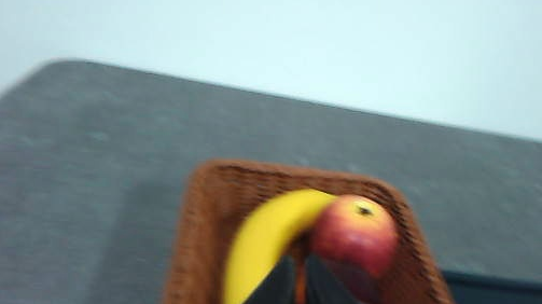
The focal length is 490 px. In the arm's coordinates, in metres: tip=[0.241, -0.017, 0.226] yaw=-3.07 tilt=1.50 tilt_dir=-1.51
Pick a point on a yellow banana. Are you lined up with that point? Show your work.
Yellow banana: at (265, 240)
Spot straight below the gripper: below the image
Offset right in the image ≈ -0.001 m
Offset up in the image ≈ 0.208 m
Image right, in the arm's axes = (cos(yaw), sin(yaw)) = (cos(-3.07), sin(-3.07)) = (-0.997, -0.072)
Image up, in the arm's axes = (-sin(yaw), cos(yaw)) = (0.072, -0.997)
Move = offset right * image right + offset up * image up = -0.001 * (-0.997, -0.072) + 0.208 * (0.072, -0.997) = (0.016, -0.207) m
Goal = tip + move = (0.241, -0.017) + (0.016, -0.207) = (0.257, -0.224) m
Distance to move = sqrt(0.016^2 + (-0.207)^2) = 0.208 m
Lined up (within 0.02 m)? 0.208 >= 0.02, so no
